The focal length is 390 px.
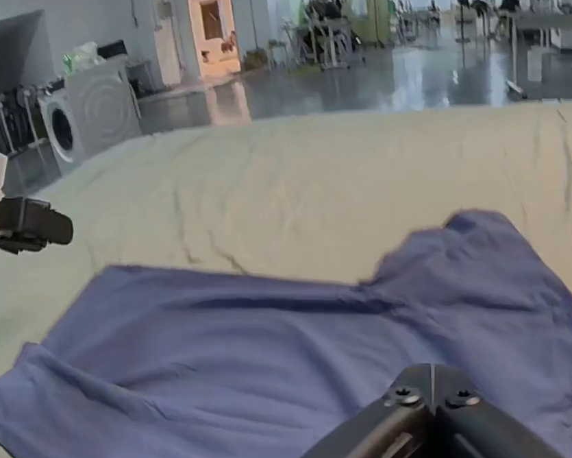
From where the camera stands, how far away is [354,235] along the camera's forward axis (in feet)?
1.724

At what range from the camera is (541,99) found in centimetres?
244.4

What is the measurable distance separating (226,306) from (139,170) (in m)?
0.750

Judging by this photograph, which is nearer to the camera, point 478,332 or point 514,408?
point 514,408

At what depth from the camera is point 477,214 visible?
453 millimetres

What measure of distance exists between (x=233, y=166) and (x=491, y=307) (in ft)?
2.250

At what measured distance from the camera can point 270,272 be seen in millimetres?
500

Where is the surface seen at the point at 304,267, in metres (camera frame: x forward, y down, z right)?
(0.494, 0.047, 0.022)

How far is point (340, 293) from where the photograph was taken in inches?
16.29

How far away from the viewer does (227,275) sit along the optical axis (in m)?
0.508

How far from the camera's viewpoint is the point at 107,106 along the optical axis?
9.062 feet

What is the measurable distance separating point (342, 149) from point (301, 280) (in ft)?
1.520

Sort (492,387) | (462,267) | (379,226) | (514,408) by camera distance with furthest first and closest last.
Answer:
(379,226) → (462,267) → (492,387) → (514,408)

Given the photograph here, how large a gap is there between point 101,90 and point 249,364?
292.0 centimetres

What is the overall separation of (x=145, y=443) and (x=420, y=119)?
902 millimetres

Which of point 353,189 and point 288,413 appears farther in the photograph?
point 353,189

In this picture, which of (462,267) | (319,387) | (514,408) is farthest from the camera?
(462,267)

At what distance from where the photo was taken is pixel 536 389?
0.235 meters

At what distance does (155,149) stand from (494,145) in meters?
1.035

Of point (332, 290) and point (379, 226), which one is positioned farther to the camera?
point (379, 226)

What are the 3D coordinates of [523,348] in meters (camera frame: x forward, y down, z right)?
(0.272, 0.106, 0.190)

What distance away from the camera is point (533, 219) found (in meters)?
0.441

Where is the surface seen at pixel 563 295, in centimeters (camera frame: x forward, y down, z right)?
(29.8, 7.0, 25.6)
